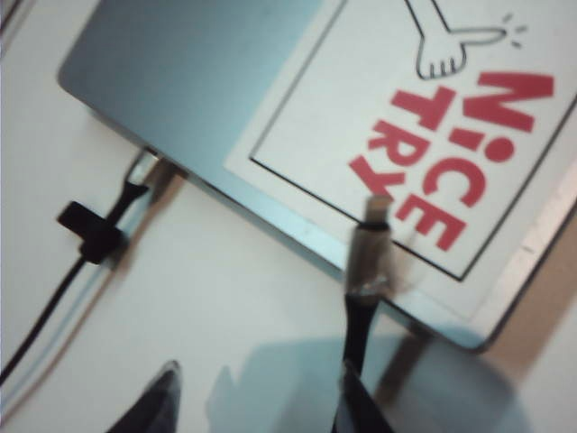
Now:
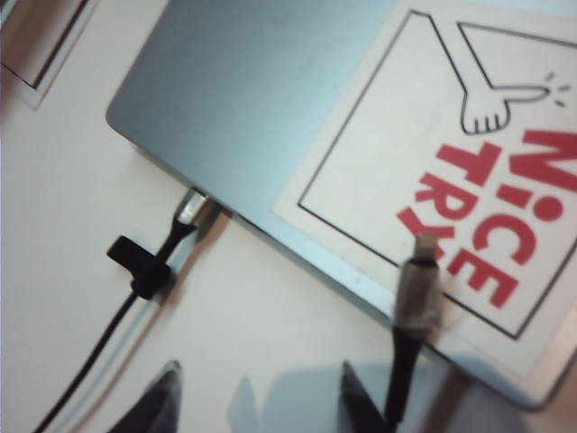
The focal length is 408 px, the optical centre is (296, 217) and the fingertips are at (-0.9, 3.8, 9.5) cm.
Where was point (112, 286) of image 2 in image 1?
[62, 252]
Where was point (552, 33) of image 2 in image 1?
out of view
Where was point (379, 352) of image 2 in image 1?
[336, 316]
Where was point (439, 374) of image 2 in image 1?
[395, 330]
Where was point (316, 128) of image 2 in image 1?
[270, 79]
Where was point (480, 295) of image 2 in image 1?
[427, 239]
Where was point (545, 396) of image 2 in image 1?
[489, 335]
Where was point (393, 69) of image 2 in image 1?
[350, 15]
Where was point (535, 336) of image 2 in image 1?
[480, 277]
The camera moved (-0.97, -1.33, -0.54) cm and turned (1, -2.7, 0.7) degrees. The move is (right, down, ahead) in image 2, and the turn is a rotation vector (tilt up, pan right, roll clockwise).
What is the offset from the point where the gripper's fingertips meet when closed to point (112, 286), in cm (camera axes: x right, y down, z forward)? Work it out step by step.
Match in image 1: (62, 252)
Lens distortion: small
With the camera's turn undone = (62, 252) rotated by (-1, 2.7, -0.7) degrees = (87, 261)
Shift in x = 87 - 112 = -25 px
Pixels from centre = 87 - 296 = -209 px
Depth = (focal length * move right - pixels from centre * move ahead) / shift = (408 * (-0.97) - (-209) * (-0.54)) / (-25) = (-395.76 - 112.86) / (-25) = -508.62 / (-25) = 20.3 cm
Right of the camera = (x - centre x) * depth / focal length = (112 - 296) * 20.3 / 408 = -9.2 cm
Down from the camera = (y - centre y) * depth / focal length = (286 - 217) * 20.3 / 408 = 3.4 cm
Offset = (right, down, depth) - fingertips = (-9.2, 3.4, 20.3) - (-0.9, 3.8, 9.5) = (-8.3, -0.4, 10.8) cm
Between the fingers? no
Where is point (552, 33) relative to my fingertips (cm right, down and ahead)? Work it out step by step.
Match in image 1: out of view, so can't triangulate
Depth ≈ 11.6 cm
Right of the camera = (x - centre x) * depth / focal length = (552 - 296) * 11.6 / 408 = 7.3 cm
Down from the camera = (y - centre y) * depth / focal length = (33 - 217) * 11.6 / 408 = -5.2 cm
Offset = (right, down, depth) - fingertips = (7.3, -5.2, 11.6) - (-0.9, 3.8, 9.5) = (8.2, -9.0, 2.1) cm
Between the fingers? no
